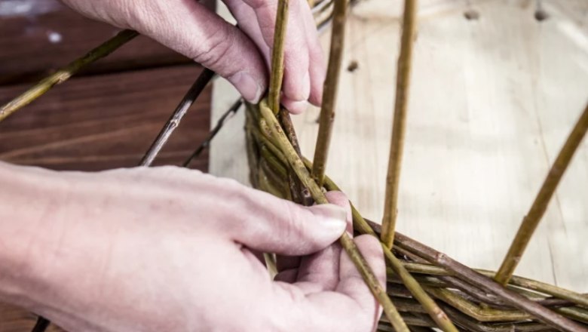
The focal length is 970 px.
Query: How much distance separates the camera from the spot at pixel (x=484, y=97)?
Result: It's about 700 mm away.
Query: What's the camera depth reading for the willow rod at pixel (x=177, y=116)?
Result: Roughly 538 mm from the viewpoint.
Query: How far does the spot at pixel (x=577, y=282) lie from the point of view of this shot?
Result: Roughly 602 mm.
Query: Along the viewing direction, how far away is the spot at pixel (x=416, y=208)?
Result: Approximately 632 mm.
